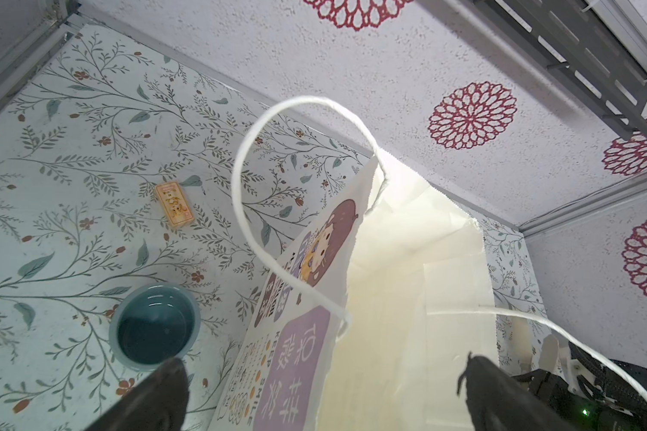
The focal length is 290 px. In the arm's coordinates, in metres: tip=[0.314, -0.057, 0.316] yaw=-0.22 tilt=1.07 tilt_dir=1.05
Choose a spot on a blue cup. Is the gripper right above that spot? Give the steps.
Blue cup: pixel (155, 321)
Where the gripper would land: (197, 386)
Error right in the image ~ -0.059 m
Error up in the image ~ 0.061 m
Image right, in the arm's axes = (cos(yaw), sin(yaw)) = (cos(-0.22), sin(-0.22)) = (0.976, -0.218)
Image up, in the arm's axes = (-sin(yaw), cos(yaw)) = (0.218, 0.976)
Move = error right * image right + error up * image up = -0.059 * (0.976, -0.218) + 0.061 * (0.218, 0.976) = (-0.044, 0.072) m
Goal = tip + move = (0.314, -0.057) + (-0.044, 0.072) = (0.270, 0.015) m
Length of the move = sqrt((-0.044)**2 + 0.072**2) = 0.084 m
Lined up (within 0.02 m)? 0.084 >= 0.02, so no
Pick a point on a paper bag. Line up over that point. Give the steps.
Paper bag: pixel (393, 366)
Where the gripper would land: (197, 386)
Error right in the image ~ 0.132 m
Error up in the image ~ 0.012 m
Image right, in the arm's axes = (cos(yaw), sin(yaw)) = (cos(-0.22), sin(-0.22)) = (0.976, -0.218)
Image up, in the arm's axes = (-sin(yaw), cos(yaw)) = (0.218, 0.976)
Move = error right * image right + error up * image up = 0.132 * (0.976, -0.218) + 0.012 * (0.218, 0.976) = (0.131, -0.017) m
Goal = tip + move = (0.314, -0.057) + (0.131, -0.017) = (0.445, -0.074) m
Length of the move = sqrt(0.131**2 + (-0.017)**2) = 0.132 m
Lined up before moving (within 0.02 m)? 0.132 >= 0.02, so no
